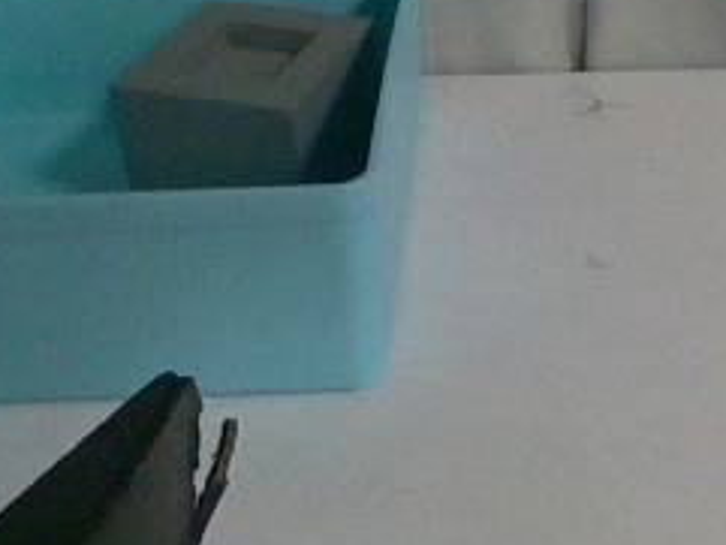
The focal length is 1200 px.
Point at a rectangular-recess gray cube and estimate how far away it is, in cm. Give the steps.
Pixel: (227, 100)
Edge pixels: (112, 94), (338, 94)
Apparent size = 338 - 112 = 226 px
Real size: about 9.7 cm
Depth = focal length * real size / apparent size = 1200 * 9.7 / 226 = 51.5 cm
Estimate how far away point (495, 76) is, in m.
0.692
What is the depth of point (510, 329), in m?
0.506
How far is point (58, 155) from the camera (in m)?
0.630
